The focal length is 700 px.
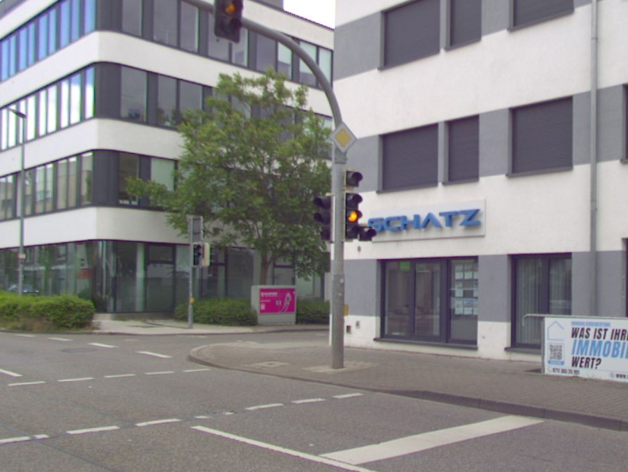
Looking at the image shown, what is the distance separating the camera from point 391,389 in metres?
10.8

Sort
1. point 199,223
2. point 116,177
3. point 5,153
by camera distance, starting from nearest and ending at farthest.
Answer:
point 116,177
point 199,223
point 5,153

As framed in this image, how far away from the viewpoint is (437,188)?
47.8 feet

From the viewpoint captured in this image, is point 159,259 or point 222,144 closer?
point 222,144

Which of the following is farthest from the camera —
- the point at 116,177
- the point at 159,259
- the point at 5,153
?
the point at 5,153

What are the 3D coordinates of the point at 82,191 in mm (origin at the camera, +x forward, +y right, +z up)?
(33248, -9980, 1856)

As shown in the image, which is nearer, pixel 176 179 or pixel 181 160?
pixel 176 179

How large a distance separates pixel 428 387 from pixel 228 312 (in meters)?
20.0

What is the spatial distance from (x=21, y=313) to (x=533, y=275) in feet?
67.7

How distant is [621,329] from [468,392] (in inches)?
117

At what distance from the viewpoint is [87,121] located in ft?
109

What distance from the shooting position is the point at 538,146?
41.1 ft

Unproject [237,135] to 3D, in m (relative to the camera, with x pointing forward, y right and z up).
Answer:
(29.50, -2.98, 3.96)

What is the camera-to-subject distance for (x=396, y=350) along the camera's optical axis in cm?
1511

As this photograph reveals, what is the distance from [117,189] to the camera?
32.2 metres

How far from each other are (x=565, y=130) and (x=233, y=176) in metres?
19.7

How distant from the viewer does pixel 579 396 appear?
9309mm

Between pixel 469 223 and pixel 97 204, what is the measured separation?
2214 centimetres

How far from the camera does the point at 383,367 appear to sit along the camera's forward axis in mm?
13704

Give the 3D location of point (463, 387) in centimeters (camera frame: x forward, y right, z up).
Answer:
(1053, 231, -229)

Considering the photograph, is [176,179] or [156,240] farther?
[156,240]

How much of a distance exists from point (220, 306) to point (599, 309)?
23650 mm

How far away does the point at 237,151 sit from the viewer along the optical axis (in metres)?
29.4
